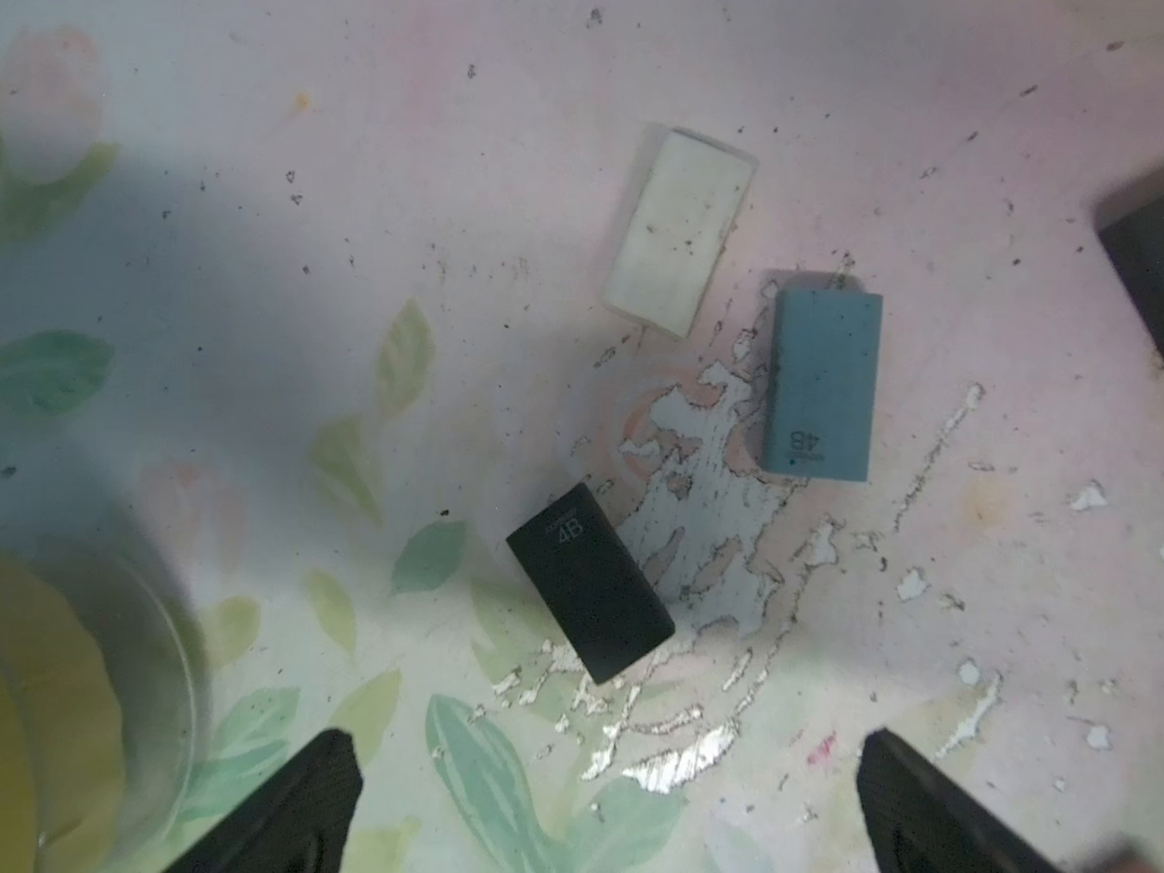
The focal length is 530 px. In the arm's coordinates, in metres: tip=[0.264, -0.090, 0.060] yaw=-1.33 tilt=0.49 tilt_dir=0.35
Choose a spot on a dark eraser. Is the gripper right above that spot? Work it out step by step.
Dark eraser: at (592, 585)
Going straight down, the gripper lands at: (624, 636)
Offset right in the image ≈ -0.008 m
Offset up in the image ≈ 0.012 m
Image right, in the arm's axes = (cos(yaw), sin(yaw)) = (cos(-1.33), sin(-1.33)) = (0.238, -0.971)
Image up, in the arm's axes = (-sin(yaw), cos(yaw)) = (0.971, 0.238)
Move = offset right × image right + offset up × image up = -0.008 × (0.238, -0.971) + 0.012 × (0.971, 0.238) = (0.010, 0.011) m
New position = tip + move = (0.264, -0.090) + (0.010, 0.011) = (0.274, -0.079) m
Length of the move = √(0.010² + 0.011²) = 0.015 m
Lined up (within 0.02 m)? 0.015 < 0.02, so yes
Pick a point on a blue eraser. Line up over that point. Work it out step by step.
Blue eraser: at (824, 371)
Going straight down, the gripper lands at: (624, 636)
Offset right in the image ≈ 0.050 m
Offset up in the image ≈ 0.063 m
Image right, in the arm's axes = (cos(yaw), sin(yaw)) = (cos(-1.33), sin(-1.33)) = (0.238, -0.971)
Image up, in the arm's axes = (-sin(yaw), cos(yaw)) = (0.971, 0.238)
Move = offset right × image right + offset up × image up = 0.050 × (0.238, -0.971) + 0.063 × (0.971, 0.238) = (0.073, -0.034) m
New position = tip + move = (0.264, -0.090) + (0.073, -0.034) = (0.337, -0.124) m
Length of the move = √(0.073² + (-0.034)²) = 0.081 m
Lined up already (within 0.02 m)? 0.081 ≥ 0.02, so no
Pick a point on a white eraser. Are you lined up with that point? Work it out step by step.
White eraser: at (698, 177)
Going straight down, the gripper lands at: (624, 636)
Offset right in the image ≈ 0.020 m
Offset up in the image ≈ 0.109 m
Image right, in the arm's axes = (cos(yaw), sin(yaw)) = (cos(-1.33), sin(-1.33)) = (0.238, -0.971)
Image up, in the arm's axes = (-sin(yaw), cos(yaw)) = (0.971, 0.238)
Move = offset right × image right + offset up × image up = 0.020 × (0.238, -0.971) + 0.109 × (0.971, 0.238) = (0.111, 0.007) m
New position = tip + move = (0.264, -0.090) + (0.111, 0.007) = (0.375, -0.083) m
Length of the move = √(0.111² + 0.007²) = 0.111 m
Lined up (within 0.02 m)? 0.111 ≥ 0.02, so no
